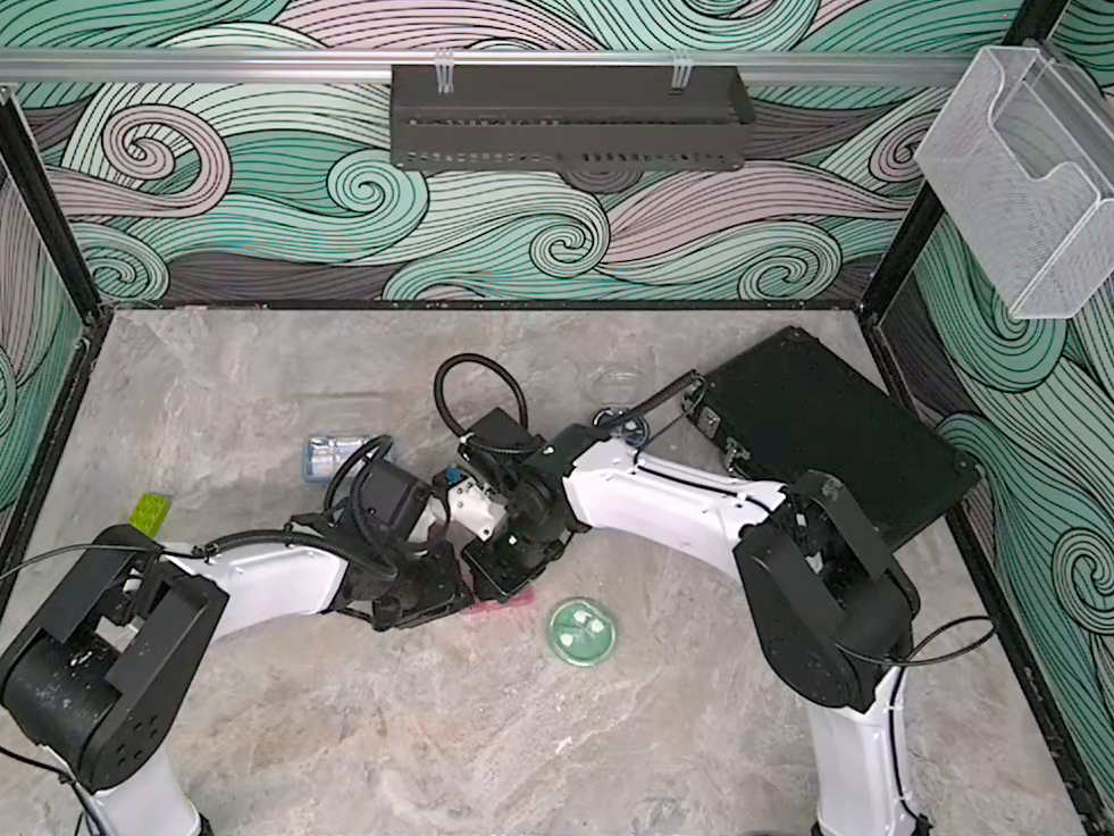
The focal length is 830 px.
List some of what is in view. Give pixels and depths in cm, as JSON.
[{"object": "green round pillbox", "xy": [583, 633], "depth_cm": 89.9}]
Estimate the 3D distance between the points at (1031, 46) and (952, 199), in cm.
17.7
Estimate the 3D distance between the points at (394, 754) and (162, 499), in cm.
41.1
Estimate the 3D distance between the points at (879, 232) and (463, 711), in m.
0.876
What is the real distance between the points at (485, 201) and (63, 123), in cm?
55.5
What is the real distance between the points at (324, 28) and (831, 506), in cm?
75.5
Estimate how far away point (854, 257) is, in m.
1.222
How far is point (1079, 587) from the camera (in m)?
0.888
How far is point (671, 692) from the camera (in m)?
0.872
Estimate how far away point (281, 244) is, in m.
1.238
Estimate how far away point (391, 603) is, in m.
0.797
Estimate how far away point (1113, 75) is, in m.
0.844
